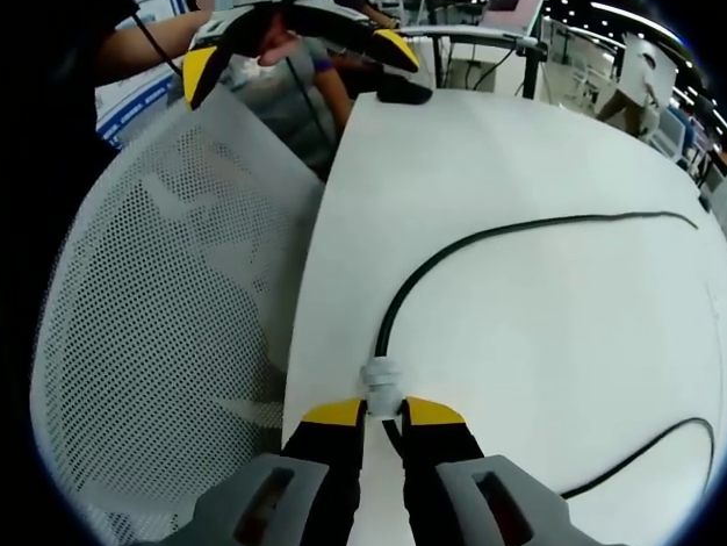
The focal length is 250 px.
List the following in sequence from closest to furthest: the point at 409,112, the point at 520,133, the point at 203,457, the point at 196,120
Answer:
the point at 203,457
the point at 196,120
the point at 520,133
the point at 409,112

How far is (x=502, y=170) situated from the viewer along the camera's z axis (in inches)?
8.47

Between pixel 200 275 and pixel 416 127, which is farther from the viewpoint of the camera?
pixel 416 127

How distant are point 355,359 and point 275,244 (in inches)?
4.93

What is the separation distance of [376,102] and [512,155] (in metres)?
0.255

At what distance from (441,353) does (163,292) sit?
0.619 feet

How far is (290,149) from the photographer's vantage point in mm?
563

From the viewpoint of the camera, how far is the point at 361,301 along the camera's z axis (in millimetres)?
166

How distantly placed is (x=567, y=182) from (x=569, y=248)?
0.350 ft

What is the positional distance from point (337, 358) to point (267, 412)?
0.080m

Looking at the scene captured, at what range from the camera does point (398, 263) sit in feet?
0.581

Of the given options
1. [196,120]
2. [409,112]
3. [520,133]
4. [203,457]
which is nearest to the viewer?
[203,457]

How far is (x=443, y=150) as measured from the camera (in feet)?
0.803

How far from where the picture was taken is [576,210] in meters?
0.173

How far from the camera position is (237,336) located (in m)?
0.165

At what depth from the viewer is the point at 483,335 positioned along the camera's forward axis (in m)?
0.138

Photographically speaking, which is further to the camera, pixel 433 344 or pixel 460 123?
pixel 460 123

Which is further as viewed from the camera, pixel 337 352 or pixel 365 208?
pixel 365 208

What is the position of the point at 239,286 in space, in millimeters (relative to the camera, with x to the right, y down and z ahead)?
(-98, 10, 177)

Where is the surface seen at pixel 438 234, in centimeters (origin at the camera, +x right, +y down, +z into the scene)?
(5.8, -3.1, 18.4)

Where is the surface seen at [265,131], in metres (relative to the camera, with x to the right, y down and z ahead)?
(-0.102, -0.145, 0.208)

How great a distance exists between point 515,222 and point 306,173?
21.7cm

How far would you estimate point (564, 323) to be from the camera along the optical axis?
0.417 ft
